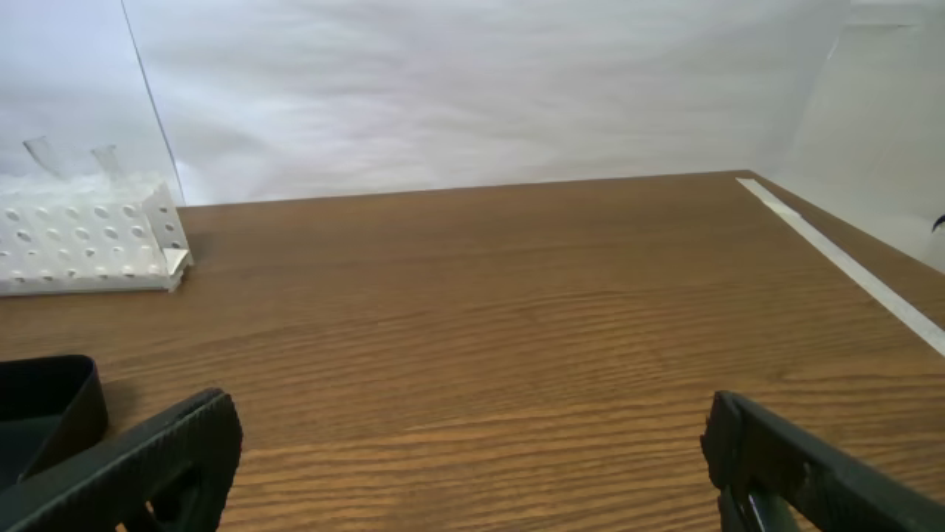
Checking alignment with the rack near column 89, row 238: does the arm go left or right? Answer: left
20 cm forward along the gripper axis — would that still leave it short of the rack near column 89, row 238? (Y/N) Answer: Y
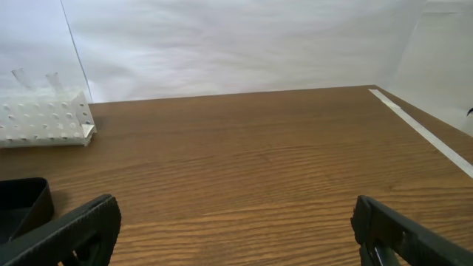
Checking alignment with the rack near column 44, row 121: does the arm go left or right? Answer: left
10 cm forward along the gripper axis — would that still leave it short of the rack near column 44, row 121? (Y/N) Answer: Y
